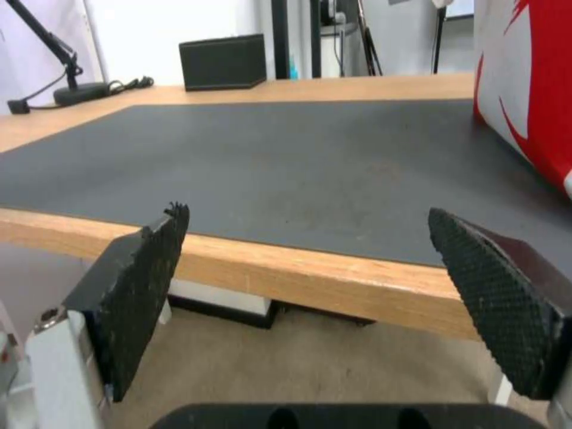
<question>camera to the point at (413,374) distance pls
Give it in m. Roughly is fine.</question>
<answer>About 1.01 m.</answer>
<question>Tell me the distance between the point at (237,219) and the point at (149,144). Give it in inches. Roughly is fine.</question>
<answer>Close to 11 in.</answer>
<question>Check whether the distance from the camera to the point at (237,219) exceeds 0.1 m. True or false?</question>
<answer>true</answer>
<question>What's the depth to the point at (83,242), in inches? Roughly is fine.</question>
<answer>It's 11 in away.</answer>
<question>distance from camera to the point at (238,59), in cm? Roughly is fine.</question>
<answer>Somewhere near 73 cm.</answer>
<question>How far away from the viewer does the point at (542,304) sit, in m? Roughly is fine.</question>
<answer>I'd estimate 0.07 m.</answer>
